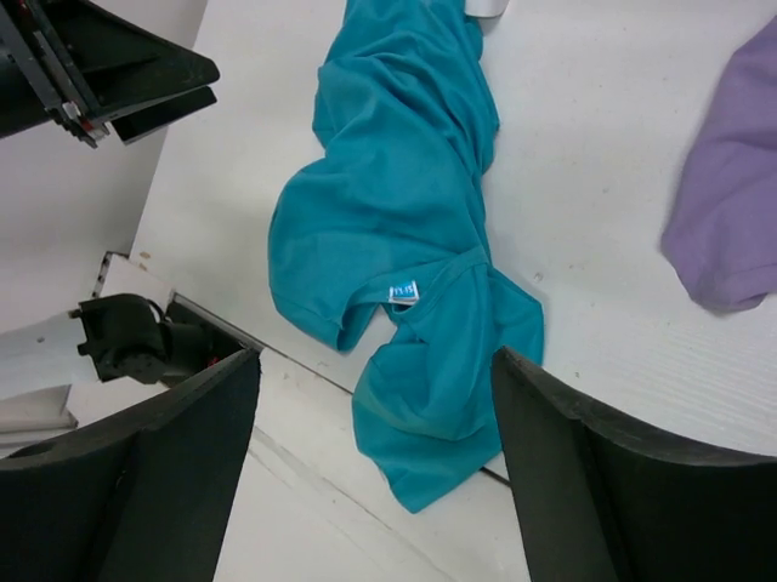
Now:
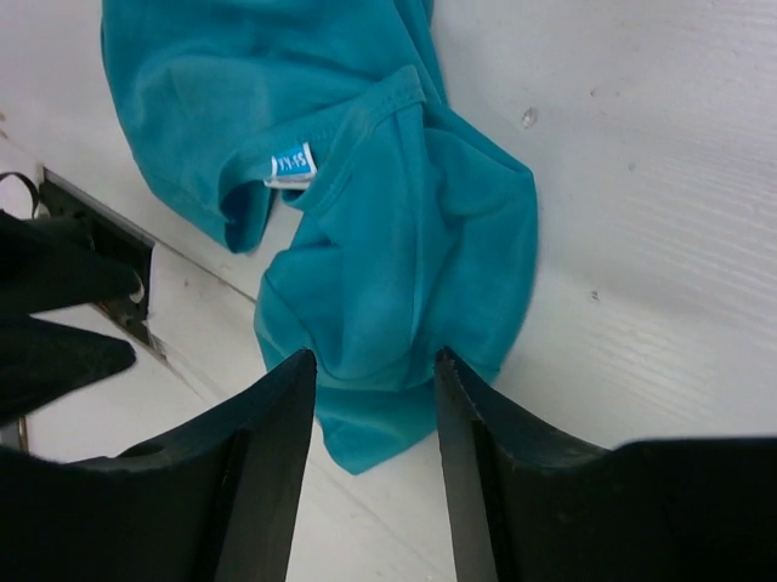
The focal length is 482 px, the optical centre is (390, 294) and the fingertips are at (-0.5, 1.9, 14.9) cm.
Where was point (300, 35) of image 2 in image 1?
[408, 226]
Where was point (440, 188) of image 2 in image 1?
[492, 307]
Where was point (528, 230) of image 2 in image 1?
[538, 335]
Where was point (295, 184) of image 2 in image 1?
[404, 302]
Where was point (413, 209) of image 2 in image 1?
[480, 315]
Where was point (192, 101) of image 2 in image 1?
[329, 255]
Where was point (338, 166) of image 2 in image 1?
[434, 293]
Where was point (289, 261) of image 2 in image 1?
[390, 350]
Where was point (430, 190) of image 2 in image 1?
[489, 306]
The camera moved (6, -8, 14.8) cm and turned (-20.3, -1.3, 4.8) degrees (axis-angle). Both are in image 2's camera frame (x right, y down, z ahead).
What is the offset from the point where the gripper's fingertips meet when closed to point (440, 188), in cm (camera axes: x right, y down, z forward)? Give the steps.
In image 1: (492, 307)
Lens distortion: small
Corrected for the turn = (492, 307) rotated by (20.3, 1.3, -4.8) degrees = (503, 120)
Parallax in y = 120 - 188 = -68 px
Pixels from centre = 120 - 294 = -174 px
Depth = (focal length × move down - pixels from centre × move ahead) / parallax = (482 × (-8) - (-174) × 14.8) / (-68) = (-3856 - (-2575.2)) / (-68) = -1280.8 / (-68) = 18.8 cm
Right of the camera = (x - centre x) × depth / focal length = (440 - 390) × 18.8 / 482 = 2.0 cm
Down from the camera = (y - centre y) × depth / focal length = (188 - 294) × 18.8 / 482 = -4.1 cm
From the fingertips = (right, down, depth) - fingertips = (2.0, -4.1, 18.8) - (-0.5, 1.9, 14.9) = (2.5, -6.0, 3.9) cm
Is that point where the fingertips would close? no
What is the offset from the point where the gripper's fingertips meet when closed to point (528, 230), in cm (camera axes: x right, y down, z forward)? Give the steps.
In image 1: (538, 335)
Lens distortion: small
Corrected for the turn = (538, 335) rotated by (20.3, 1.3, -4.8) degrees = (552, 147)
Parallax in y = 147 - 230 = -83 px
Pixels from centre = 147 - 294 = -147 px
Depth = (focal length × move down - pixels from centre × move ahead) / parallax = (482 × (-8) - (-147) × 14.8) / (-83) = (-3856 - (-2175.6)) / (-83) = -1680.4 / (-83) = 20.2 cm
Right of the camera = (x - centre x) × depth / focal length = (528 - 390) × 20.2 / 482 = 5.8 cm
Down from the camera = (y - centre y) × depth / focal length = (230 - 294) × 20.2 / 482 = -2.7 cm
From the fingertips = (right, down, depth) - fingertips = (5.8, -2.7, 20.2) - (-0.5, 1.9, 14.9) = (6.3, -4.6, 5.3) cm
Is that point where the fingertips would close? no
